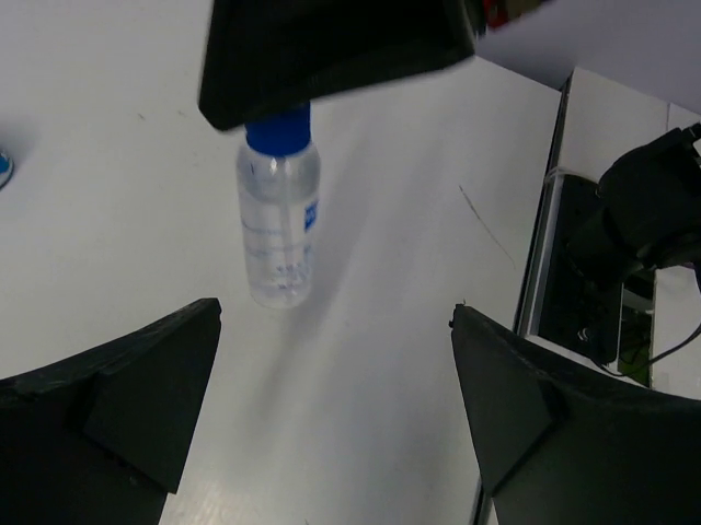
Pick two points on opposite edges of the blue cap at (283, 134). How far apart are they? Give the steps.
True size ≈ 2.2 cm
Opposite edges: (249, 146), (309, 125)
Size in pixels = √((309 - 249)² + (146 - 125)²) = 64 px
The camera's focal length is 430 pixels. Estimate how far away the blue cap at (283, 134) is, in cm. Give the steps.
Depth = focal length · true size / size in pixels = 430 · 2.2 / 64 = 14.8 cm
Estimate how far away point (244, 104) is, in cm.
12.8
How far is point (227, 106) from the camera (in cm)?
12.8
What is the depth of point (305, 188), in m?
0.16
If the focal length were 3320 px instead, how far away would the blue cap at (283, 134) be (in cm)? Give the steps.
Depth = focal length · true size / size in pixels = 3320 · 2.2 / 64 = 114.1 cm
